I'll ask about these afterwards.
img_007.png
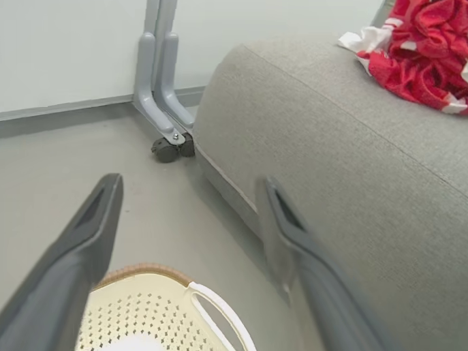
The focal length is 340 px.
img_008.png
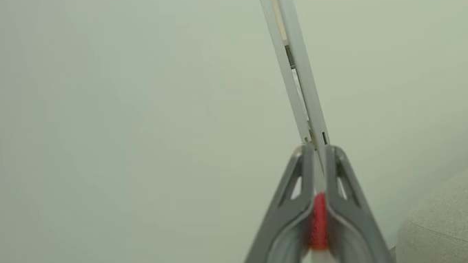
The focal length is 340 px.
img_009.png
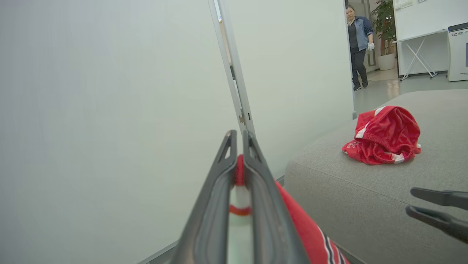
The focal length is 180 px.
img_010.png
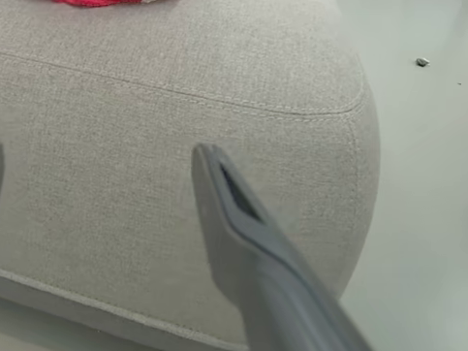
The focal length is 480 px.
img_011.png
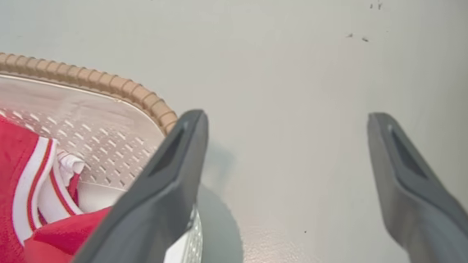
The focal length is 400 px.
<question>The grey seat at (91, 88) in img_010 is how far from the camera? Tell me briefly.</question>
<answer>34.4 cm, roughly.</answer>
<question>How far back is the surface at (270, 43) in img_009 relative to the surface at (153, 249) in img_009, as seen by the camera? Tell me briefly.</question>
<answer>I'd say 19.7 cm.</answer>
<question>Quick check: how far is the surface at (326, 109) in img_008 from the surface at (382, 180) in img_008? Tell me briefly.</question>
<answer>Estimated: 28.0 cm.</answer>
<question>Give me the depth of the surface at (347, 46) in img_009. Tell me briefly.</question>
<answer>Looks like 122.0 cm.</answer>
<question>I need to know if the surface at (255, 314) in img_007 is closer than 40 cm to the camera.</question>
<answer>No.</answer>
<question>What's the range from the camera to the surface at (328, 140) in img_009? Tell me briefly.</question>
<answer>It's 69.1 cm away.</answer>
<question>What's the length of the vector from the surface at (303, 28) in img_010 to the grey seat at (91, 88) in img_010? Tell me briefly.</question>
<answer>Looks like 20.1 cm.</answer>
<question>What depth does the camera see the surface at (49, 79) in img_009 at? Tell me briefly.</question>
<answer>The camera is 51.5 cm from the surface at (49, 79) in img_009.</answer>
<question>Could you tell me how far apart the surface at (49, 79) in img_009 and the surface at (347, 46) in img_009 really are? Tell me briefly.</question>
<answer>Close to 157.4 cm.</answer>
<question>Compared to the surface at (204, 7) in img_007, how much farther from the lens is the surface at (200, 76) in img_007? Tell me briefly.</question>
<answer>Close to 14.0 cm.</answer>
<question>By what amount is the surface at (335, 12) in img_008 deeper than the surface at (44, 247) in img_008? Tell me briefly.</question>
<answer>The surface at (335, 12) in img_008 sits 19.7 cm further back.</answer>
